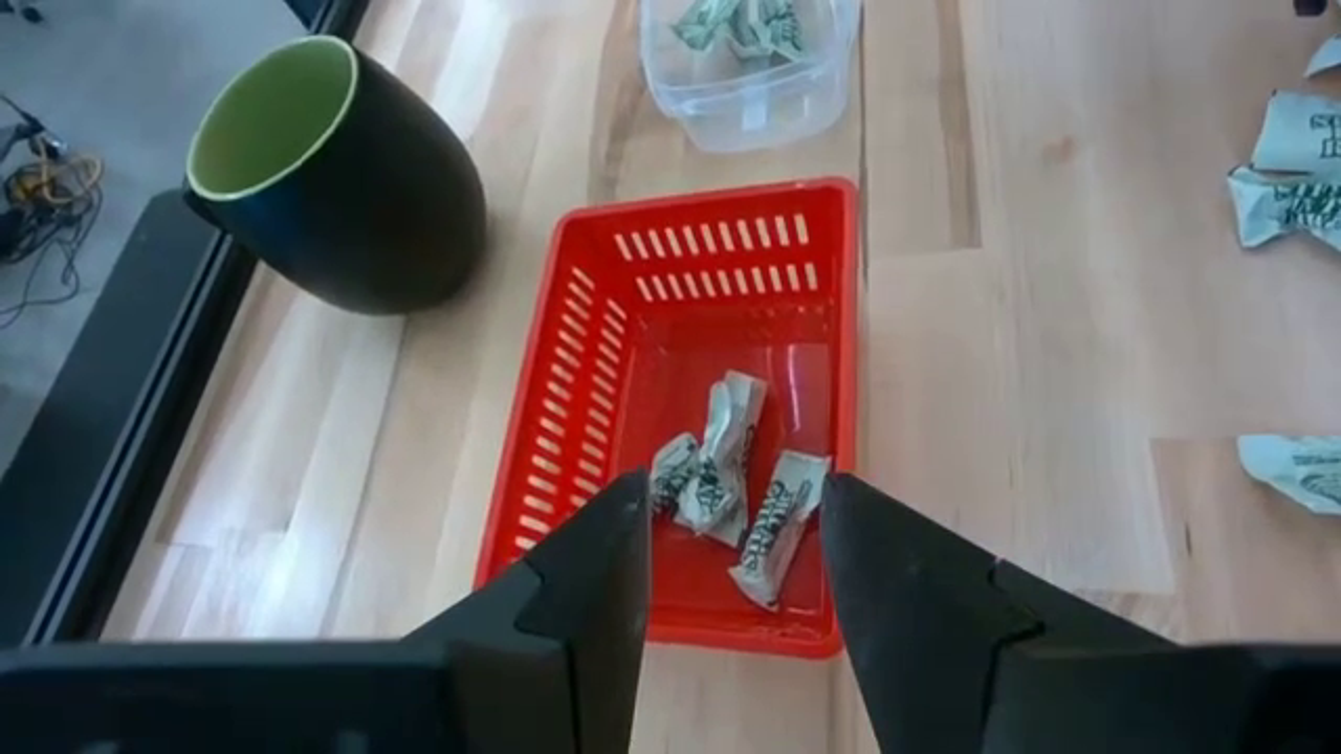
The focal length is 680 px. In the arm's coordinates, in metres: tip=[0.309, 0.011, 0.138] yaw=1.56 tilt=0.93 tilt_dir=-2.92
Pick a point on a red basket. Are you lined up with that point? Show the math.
Red basket: at (700, 281)
Spot straight below the gripper: (817, 628)
Gap right in the image ≈ -0.033 m
Gap up in the image ≈ 0.137 m
Image right, in the arm's axes = (cos(yaw), sin(yaw)) = (cos(1.56), sin(1.56)) = (0.011, 1.000)
Image up, in the arm's axes = (-sin(yaw), cos(yaw)) = (-1.000, 0.011)
Move = gap right × image right + gap up × image up = -0.033 × (0.011, 1.000) + 0.137 × (-1.000, 0.011) = (-0.137, -0.031) m
Goal = tip + move = (0.309, 0.011) + (-0.137, -0.031) = (0.172, -0.020) m
Length of the move = √((-0.137)² + (-0.031)²) = 0.140 m
Lined up (within 0.02 m)? 0.140 ≥ 0.02, so no
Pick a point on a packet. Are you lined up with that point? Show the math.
Packet: at (799, 472)
Spot straight below the gripper: (817, 628)
Gap right in the image ≈ -0.003 m
Gap up in the image ≈ 0.055 m
Image right, in the arm's axes = (cos(yaw), sin(yaw)) = (cos(1.56), sin(1.56)) = (0.011, 1.000)
Image up, in the arm's axes = (-sin(yaw), cos(yaw)) = (-1.000, 0.011)
Move = gap right × image right + gap up × image up = -0.003 × (0.011, 1.000) + 0.055 × (-1.000, 0.011) = (-0.055, -0.002) m
Goal = tip + move = (0.309, 0.011) + (-0.055, -0.002) = (0.254, 0.009) m
Length of the move = √((-0.055)² + (-0.002)²) = 0.055 m
Lined up (within 0.02 m)? 0.055 ≥ 0.02, so no
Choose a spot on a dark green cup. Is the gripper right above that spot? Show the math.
Dark green cup: at (332, 174)
Spot straight below the gripper: (817, 628)
Gap right in the image ≈ -0.159 m
Gap up in the image ≈ 0.161 m
Image right, in the arm's axes = (cos(yaw), sin(yaw)) = (cos(1.56), sin(1.56)) = (0.011, 1.000)
Image up, in the arm's axes = (-sin(yaw), cos(yaw)) = (-1.000, 0.011)
Move = gap right × image right + gap up × image up = -0.159 × (0.011, 1.000) + 0.161 × (-1.000, 0.011) = (-0.163, -0.157) m
Goal = tip + move = (0.309, 0.011) + (-0.163, -0.157) = (0.146, -0.146) m
Length of the move = √((-0.163)² + (-0.157)²) = 0.226 m
Lined up (within 0.02 m)? 0.226 ≥ 0.02, so no
